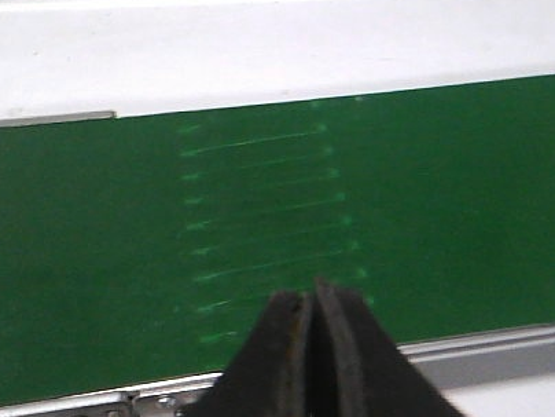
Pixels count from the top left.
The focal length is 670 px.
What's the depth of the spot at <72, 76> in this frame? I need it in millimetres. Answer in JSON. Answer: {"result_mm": 469}
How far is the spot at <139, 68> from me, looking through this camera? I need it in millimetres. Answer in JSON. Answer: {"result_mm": 475}
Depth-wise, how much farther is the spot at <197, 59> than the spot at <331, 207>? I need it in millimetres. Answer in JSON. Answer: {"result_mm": 144}
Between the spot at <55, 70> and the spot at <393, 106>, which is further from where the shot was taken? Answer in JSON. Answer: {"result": "spot at <55, 70>"}
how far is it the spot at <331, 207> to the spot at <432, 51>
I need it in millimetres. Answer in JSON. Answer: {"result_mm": 212}
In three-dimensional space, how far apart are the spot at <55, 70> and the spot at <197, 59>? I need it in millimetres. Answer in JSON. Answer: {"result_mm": 96}
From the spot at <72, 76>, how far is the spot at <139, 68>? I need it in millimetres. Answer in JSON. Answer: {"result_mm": 45}
